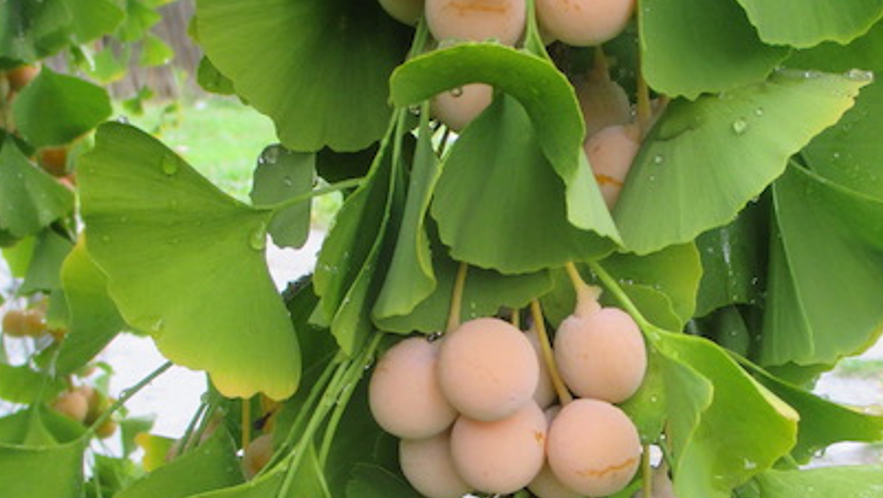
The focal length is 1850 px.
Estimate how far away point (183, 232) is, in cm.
42.2
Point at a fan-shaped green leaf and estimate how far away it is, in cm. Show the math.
Position in the image: (186, 263)
Edges: (97, 135), (285, 397)
Apparent size = √((285 - 97)² + (397 - 135)²) = 322 px
Real size ≈ 7.3 cm
Depth = focal length × real size / apparent size = 1850 × 7.3 / 322 = 41.9 cm
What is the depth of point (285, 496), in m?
0.424
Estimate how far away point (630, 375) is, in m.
0.400
